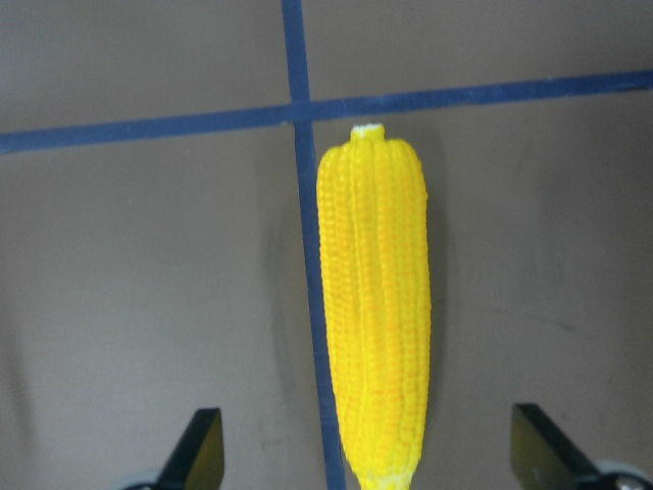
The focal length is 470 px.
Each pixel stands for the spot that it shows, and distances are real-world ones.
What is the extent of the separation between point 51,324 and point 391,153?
19.3 centimetres

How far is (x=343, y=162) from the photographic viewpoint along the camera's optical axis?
202 mm

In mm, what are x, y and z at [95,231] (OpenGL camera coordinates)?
(-119, 8, -243)

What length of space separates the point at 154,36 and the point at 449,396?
24.0 centimetres

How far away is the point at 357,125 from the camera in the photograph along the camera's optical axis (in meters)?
0.24

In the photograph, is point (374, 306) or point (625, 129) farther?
point (625, 129)

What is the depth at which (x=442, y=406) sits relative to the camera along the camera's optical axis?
0.25m

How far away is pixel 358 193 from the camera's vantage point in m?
0.20

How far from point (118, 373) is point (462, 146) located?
0.21 metres

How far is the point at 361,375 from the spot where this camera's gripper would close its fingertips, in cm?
5.0

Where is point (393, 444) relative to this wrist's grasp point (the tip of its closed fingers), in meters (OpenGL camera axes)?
(0.017, -0.030, -0.050)

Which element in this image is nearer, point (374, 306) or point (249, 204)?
point (374, 306)

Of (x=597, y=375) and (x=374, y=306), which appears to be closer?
(x=374, y=306)

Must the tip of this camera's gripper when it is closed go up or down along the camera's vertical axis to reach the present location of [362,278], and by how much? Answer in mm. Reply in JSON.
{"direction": "up", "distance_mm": 44}

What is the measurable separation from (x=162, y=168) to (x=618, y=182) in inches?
9.28

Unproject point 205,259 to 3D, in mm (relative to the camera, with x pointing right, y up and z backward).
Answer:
(-63, -7, -245)

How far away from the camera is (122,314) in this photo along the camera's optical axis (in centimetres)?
24.6

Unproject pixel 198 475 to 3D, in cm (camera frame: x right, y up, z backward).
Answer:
(-3.3, -5.8, -11.9)

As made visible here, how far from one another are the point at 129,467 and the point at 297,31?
24.3 centimetres

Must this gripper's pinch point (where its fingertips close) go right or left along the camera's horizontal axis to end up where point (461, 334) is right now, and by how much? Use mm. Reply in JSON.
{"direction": "right", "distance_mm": 58}

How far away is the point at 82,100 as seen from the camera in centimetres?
23.9

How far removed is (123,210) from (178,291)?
0.05 m

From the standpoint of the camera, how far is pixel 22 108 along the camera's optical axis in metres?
0.24

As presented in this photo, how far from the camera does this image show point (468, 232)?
0.808ft

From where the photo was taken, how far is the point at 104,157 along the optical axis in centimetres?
24.1
